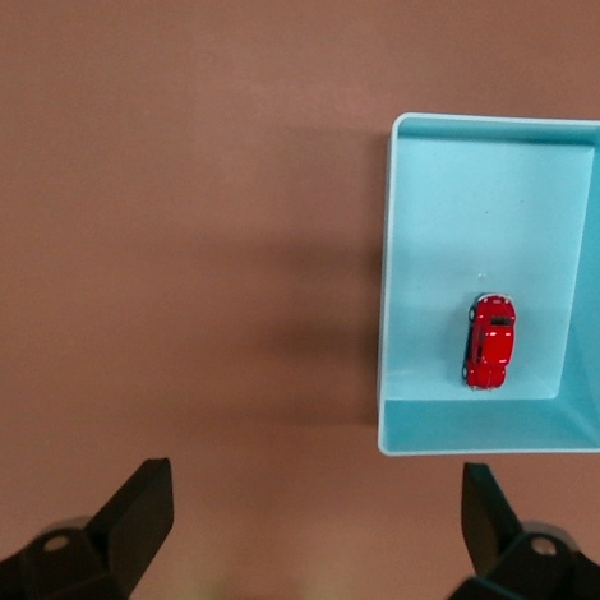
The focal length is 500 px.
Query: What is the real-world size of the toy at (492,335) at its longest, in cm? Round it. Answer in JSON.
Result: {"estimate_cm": 11}
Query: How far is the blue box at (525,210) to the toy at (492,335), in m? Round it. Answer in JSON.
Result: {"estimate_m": 0.14}
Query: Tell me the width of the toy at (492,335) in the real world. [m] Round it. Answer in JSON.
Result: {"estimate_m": 0.05}
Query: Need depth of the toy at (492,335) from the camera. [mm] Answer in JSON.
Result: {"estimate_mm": 528}
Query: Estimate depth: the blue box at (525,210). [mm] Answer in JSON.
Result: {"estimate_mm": 530}
